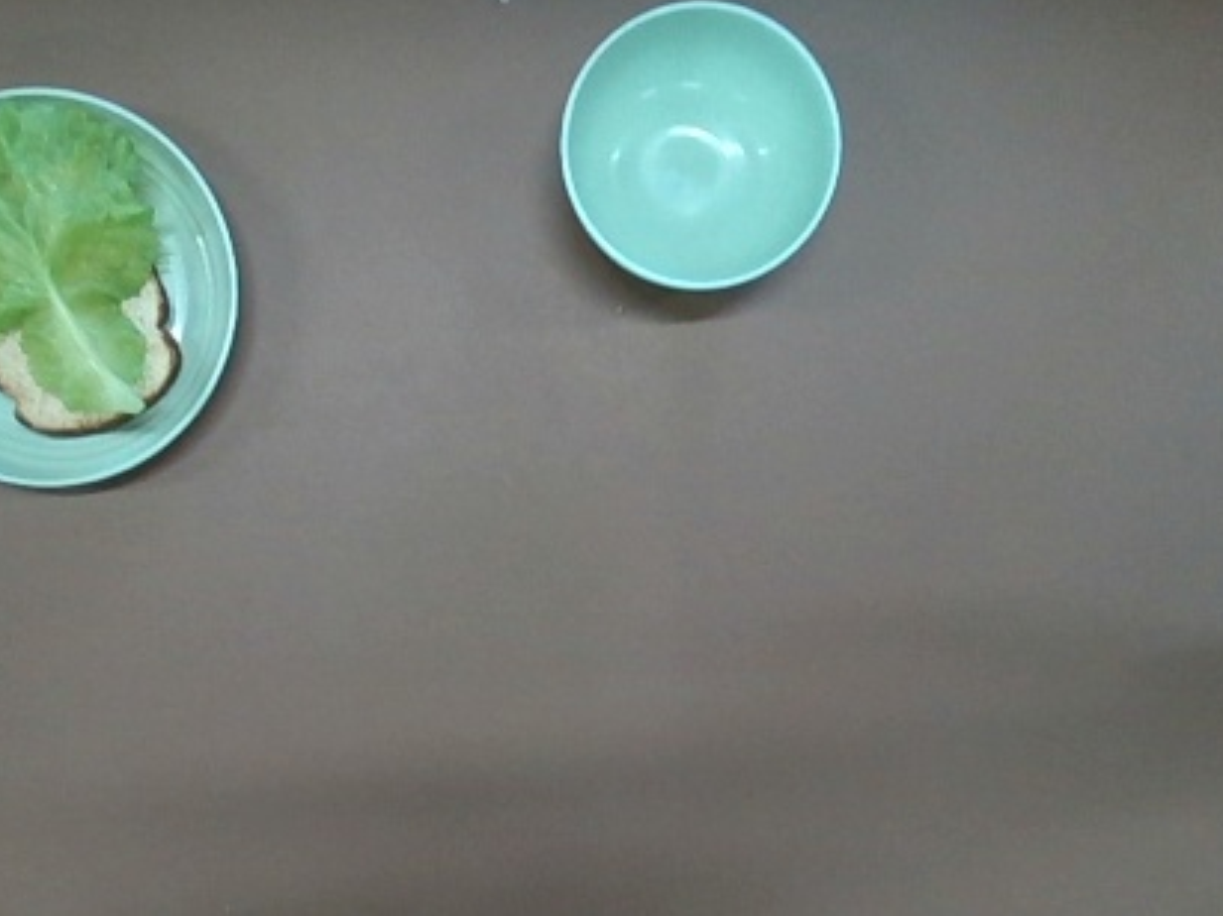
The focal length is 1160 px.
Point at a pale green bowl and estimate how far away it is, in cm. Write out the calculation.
Location: (703, 114)
Endpoints: (700, 1), (700, 289)
Size in the image = 289 - 1 = 288 px
Physical size ~ 13.6 cm
Distance = focal length * physical size / size in the image = 1160 * 13.6 / 288 = 54.8 cm
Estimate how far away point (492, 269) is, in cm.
60.7
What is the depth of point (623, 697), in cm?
62.9
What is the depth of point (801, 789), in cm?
63.4
